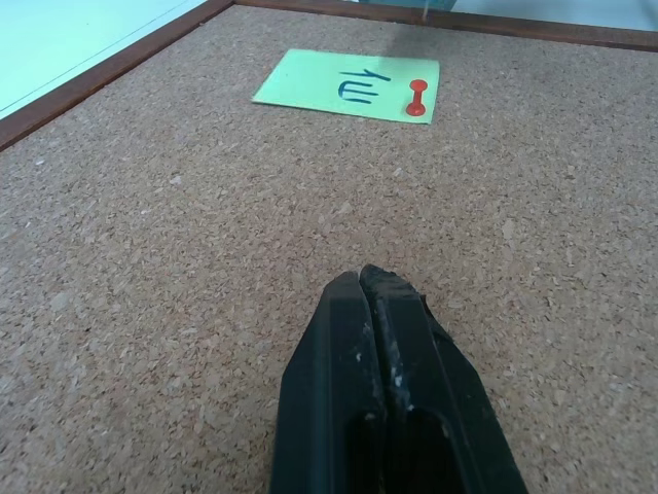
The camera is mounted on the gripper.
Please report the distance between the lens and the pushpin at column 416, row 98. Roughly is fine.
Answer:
roughly 16cm
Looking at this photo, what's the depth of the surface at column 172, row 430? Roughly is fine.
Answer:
roughly 9cm
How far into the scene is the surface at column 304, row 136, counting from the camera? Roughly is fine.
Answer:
roughly 15cm
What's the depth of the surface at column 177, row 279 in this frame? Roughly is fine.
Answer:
roughly 11cm
